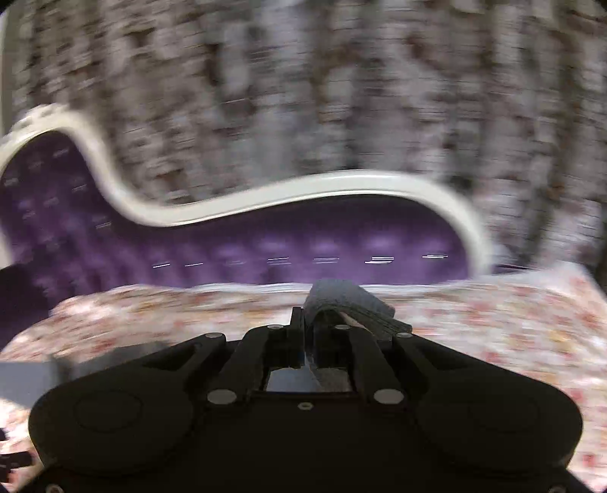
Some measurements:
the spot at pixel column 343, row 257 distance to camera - 49.0 cm
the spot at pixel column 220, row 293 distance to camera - 52.4 cm
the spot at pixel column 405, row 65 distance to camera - 35.1 cm
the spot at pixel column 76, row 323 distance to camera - 46.8 cm
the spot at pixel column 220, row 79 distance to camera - 40.5 cm
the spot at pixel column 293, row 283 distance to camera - 51.5 cm
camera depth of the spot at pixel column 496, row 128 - 36.1 cm
